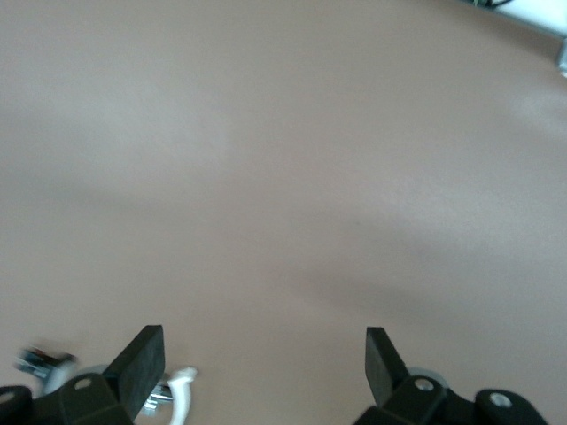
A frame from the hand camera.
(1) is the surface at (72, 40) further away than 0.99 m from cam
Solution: No.
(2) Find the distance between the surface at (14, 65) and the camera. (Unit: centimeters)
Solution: 42.3 cm.
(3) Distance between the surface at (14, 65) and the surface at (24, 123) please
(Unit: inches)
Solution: 2.7 in.
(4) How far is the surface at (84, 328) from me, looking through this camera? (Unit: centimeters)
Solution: 46.9 cm.
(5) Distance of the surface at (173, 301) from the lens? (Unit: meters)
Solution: 0.468 m.
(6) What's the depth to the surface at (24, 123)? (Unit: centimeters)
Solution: 43.2 cm.
